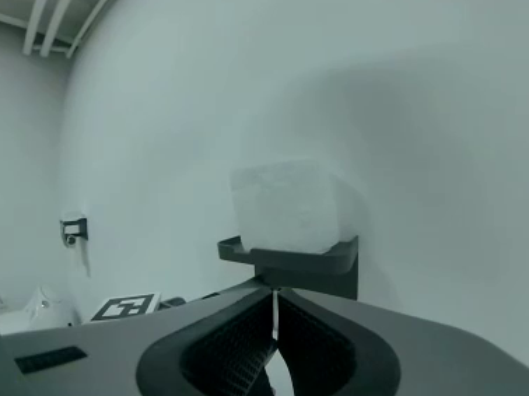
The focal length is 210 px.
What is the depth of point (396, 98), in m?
0.25
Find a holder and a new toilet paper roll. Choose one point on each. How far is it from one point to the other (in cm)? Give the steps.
Holder: pixel (297, 260), depth ≈ 20.9 cm
New toilet paper roll: pixel (283, 204), depth ≈ 22.0 cm
Offset in the image plane ≈ 5.9 cm
Depth offset = 22.0 − 20.9 = 1.1 cm
Distance = √(offset in the image plane² + depth offset²) = √(5.9² + 1.1²) = 6.0 cm
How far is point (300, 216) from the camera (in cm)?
21.9
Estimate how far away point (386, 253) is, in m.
0.25
